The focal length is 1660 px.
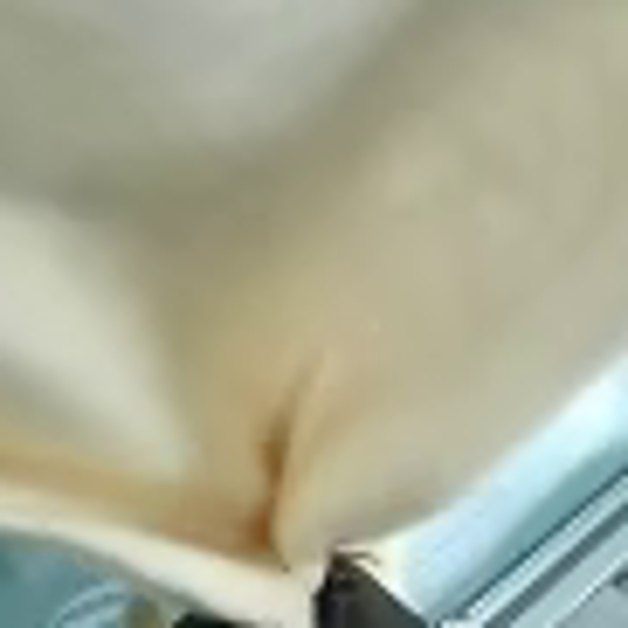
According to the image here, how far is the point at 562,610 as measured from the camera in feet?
1.036

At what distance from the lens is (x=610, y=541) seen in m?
0.331

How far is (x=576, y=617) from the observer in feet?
1.054

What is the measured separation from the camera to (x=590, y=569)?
32.5 cm
